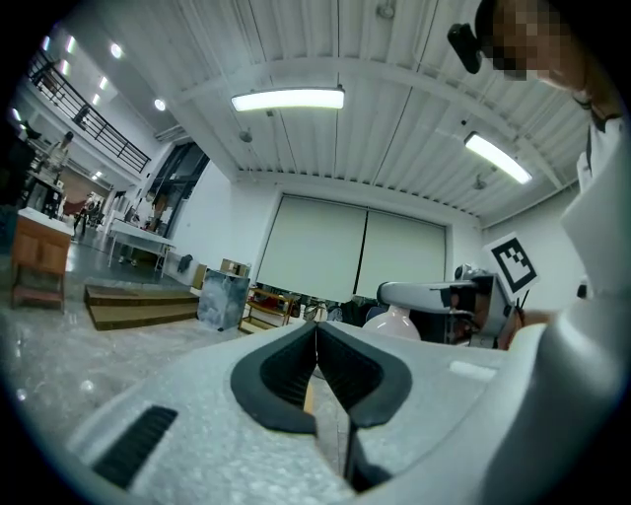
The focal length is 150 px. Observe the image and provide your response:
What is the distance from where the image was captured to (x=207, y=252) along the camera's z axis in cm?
262.2

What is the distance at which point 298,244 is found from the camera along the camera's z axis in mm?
2719

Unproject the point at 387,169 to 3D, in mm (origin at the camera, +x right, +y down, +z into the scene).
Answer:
(1179, -1238, 2098)

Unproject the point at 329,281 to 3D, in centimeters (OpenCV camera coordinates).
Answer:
(25.6, 62.9, 251.9)

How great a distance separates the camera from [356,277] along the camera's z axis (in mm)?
2503

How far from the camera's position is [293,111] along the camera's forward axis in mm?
1490

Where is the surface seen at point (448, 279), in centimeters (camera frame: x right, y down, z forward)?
(253.3, 65.2, 222.0)

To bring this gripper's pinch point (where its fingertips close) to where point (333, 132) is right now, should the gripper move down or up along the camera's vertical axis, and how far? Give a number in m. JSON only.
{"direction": "up", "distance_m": 1.585}

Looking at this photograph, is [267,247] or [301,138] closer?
[301,138]

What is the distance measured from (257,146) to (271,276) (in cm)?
233.4

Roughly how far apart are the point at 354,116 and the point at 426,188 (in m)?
1.803

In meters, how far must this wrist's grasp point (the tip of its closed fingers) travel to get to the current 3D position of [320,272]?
2.493

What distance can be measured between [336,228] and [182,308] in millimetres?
2928

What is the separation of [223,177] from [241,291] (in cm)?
281.3

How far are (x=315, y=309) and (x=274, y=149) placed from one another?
275.6cm

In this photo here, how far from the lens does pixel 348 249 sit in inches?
103.76

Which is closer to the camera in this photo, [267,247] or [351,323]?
[351,323]

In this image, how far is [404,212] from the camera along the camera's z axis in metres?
2.582

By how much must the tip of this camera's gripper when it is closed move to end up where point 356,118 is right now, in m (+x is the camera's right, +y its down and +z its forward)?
(0.491, -1.586, 1.318)

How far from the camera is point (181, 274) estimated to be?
2.338m

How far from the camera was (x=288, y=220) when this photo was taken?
2.862 metres

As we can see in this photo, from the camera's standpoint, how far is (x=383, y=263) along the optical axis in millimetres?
2521

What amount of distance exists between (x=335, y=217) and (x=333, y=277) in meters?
1.142

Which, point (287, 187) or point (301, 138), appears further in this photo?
point (287, 187)

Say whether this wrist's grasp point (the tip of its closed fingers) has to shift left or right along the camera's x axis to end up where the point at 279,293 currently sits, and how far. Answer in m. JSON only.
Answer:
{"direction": "left", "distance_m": 0.652}
